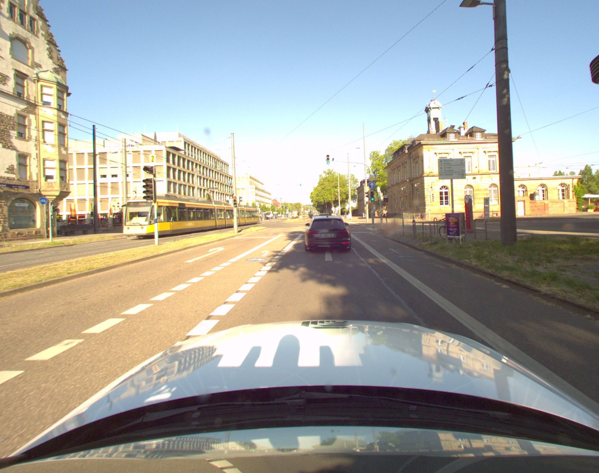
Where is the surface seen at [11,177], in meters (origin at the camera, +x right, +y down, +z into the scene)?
(-24.68, -5.16, 26.35)

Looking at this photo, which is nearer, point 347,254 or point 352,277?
point 352,277

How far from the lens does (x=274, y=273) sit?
7.58 m

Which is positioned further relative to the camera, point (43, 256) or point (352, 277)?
point (43, 256)

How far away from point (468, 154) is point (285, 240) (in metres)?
32.3

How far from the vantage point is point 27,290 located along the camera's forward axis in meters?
6.53

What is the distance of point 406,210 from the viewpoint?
4413 centimetres

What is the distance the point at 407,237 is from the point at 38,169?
111ft

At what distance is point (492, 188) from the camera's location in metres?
36.2

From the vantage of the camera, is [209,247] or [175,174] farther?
[175,174]

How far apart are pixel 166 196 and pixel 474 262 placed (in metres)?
23.6

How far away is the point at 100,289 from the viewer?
6389 mm

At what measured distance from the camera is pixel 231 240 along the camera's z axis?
18.4 metres

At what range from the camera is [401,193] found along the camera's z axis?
46011 mm

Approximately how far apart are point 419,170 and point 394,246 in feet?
101

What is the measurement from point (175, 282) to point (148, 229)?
56.3ft

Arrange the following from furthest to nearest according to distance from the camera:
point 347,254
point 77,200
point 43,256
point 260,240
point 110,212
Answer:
point 77,200 → point 110,212 → point 260,240 → point 43,256 → point 347,254

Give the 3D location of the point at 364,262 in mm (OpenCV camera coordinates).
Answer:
(2053, 775, 8859)

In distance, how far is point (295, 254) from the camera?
10932mm

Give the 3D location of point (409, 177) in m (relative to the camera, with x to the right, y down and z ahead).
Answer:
(16.89, -8.90, 41.90)

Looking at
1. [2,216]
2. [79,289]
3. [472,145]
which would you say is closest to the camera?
[79,289]

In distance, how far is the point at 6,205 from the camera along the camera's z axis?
2608cm

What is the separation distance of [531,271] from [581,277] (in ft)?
2.69
